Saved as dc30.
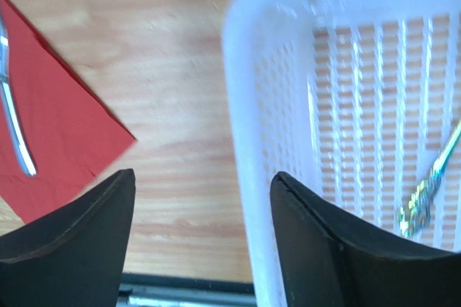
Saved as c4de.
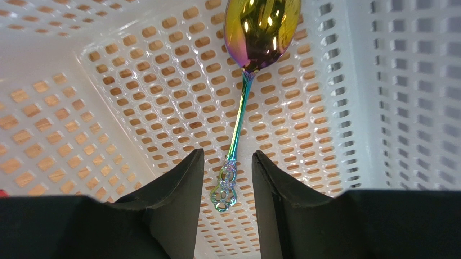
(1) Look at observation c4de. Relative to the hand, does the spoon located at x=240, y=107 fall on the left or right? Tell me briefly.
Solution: The spoon located at x=240, y=107? right.
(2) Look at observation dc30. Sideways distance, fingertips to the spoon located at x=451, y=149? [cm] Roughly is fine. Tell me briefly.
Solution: About 20 cm right, I think.
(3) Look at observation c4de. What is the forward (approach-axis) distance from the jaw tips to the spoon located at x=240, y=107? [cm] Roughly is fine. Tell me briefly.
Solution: Approximately 4 cm.
